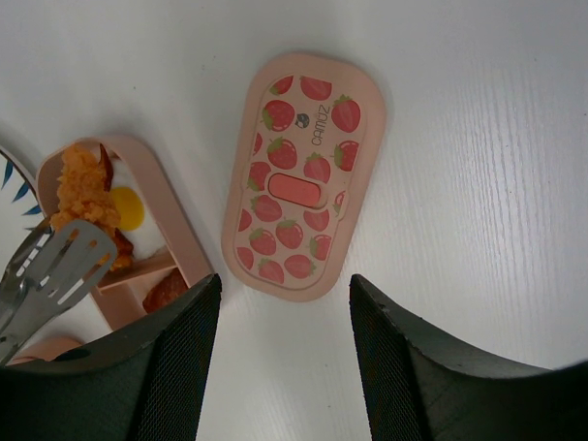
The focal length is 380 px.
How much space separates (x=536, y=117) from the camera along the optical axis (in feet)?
0.793

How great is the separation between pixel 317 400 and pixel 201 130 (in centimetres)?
26.4

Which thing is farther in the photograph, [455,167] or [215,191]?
[215,191]

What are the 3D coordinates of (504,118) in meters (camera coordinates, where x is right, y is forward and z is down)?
(0.137, 0.247, -0.066)

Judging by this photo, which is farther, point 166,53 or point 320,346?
point 320,346

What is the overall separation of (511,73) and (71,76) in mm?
337

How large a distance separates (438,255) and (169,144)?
23.1 centimetres

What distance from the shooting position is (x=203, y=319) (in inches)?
4.67

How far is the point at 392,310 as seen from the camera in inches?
4.17

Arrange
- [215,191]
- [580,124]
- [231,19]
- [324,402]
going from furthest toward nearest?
[324,402] > [215,191] > [231,19] > [580,124]

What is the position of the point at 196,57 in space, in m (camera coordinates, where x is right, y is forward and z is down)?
(-0.074, 0.287, -0.123)

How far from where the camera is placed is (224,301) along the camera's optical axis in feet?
1.135

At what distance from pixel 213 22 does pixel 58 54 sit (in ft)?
0.476

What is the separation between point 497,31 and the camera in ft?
0.768

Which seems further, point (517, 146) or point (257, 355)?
point (257, 355)

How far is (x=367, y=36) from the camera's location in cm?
25.3

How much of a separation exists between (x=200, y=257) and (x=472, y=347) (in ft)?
0.885

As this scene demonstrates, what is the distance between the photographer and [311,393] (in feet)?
1.153

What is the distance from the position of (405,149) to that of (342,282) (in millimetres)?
115

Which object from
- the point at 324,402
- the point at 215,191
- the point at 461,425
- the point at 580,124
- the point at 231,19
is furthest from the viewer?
the point at 324,402

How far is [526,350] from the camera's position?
11.29 inches

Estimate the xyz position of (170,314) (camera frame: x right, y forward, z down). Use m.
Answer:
(-0.033, 0.099, 0.025)

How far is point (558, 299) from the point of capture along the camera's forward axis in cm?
27.0
